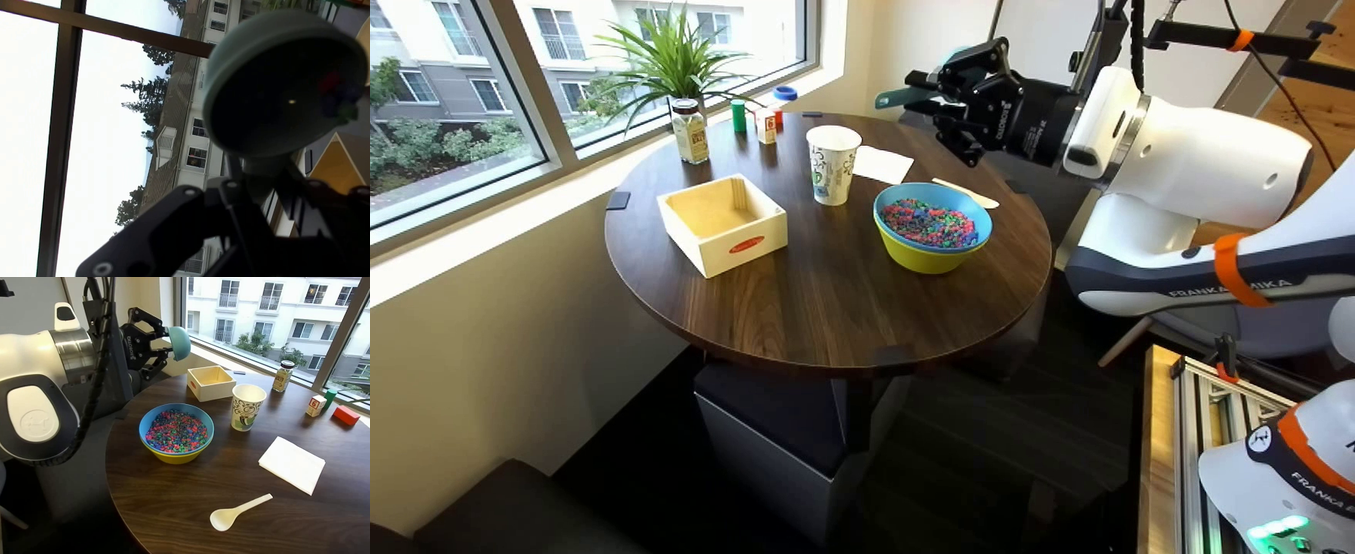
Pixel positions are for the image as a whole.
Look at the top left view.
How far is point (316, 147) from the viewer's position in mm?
572

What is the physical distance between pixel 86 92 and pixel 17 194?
0.409 metres

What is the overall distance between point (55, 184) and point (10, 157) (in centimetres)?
16.3

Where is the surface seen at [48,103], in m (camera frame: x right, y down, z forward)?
(-0.425, -0.111, 0.934)

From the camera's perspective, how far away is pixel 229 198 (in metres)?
0.113

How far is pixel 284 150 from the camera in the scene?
124mm

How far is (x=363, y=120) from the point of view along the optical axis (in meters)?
0.447

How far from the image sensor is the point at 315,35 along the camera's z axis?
0.286 feet

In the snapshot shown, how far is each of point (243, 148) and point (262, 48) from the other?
0.163 feet

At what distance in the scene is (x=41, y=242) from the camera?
1.033 m

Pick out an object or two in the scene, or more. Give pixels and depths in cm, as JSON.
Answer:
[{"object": "pot", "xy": [284, 94], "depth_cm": 12.1}]

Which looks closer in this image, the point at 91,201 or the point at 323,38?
the point at 323,38

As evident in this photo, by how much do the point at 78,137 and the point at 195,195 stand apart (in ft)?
3.229

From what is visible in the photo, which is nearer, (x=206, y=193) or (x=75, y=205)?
(x=206, y=193)

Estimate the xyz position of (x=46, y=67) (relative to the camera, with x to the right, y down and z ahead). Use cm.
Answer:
(-42.2, -21.7, 91.1)

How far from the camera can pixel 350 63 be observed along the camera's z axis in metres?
0.099

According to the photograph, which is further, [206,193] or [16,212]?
[16,212]

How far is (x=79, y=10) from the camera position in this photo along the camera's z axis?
34.85 inches
